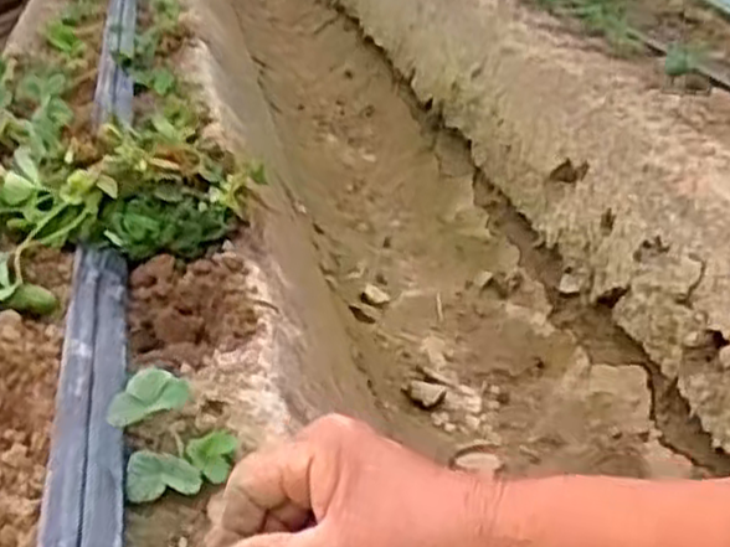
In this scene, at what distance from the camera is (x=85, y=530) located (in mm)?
543

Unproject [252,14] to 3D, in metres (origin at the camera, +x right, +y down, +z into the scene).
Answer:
(-0.309, -0.713, 2.667)

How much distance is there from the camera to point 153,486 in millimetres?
585

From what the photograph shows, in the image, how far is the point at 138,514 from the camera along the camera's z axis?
58.0 cm

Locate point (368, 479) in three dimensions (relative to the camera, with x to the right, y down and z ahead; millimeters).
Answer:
(1, 81, 379)

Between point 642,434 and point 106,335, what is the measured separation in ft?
1.943

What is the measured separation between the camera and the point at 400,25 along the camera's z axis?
203.0 cm

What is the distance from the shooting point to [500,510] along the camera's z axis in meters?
0.374

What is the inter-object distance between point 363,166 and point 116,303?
1055 millimetres

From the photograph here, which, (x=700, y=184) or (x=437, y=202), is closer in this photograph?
(x=700, y=184)

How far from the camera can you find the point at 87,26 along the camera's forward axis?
152.5 cm

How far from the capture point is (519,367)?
4.012ft

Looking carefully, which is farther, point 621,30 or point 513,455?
point 621,30

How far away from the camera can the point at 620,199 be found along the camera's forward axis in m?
1.211

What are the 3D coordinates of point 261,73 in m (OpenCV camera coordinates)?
(-0.221, -0.427, 2.070)

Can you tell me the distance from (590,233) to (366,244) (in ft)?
1.346

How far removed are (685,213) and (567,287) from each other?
188mm

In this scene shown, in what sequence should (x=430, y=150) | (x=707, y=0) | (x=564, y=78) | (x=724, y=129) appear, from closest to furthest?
(x=724, y=129)
(x=564, y=78)
(x=430, y=150)
(x=707, y=0)

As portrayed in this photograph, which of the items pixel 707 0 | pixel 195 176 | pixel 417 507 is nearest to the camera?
pixel 417 507

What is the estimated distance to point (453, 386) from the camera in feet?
3.939

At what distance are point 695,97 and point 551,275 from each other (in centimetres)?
34.7

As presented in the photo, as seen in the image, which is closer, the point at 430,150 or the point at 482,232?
the point at 482,232

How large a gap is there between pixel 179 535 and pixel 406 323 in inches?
31.54
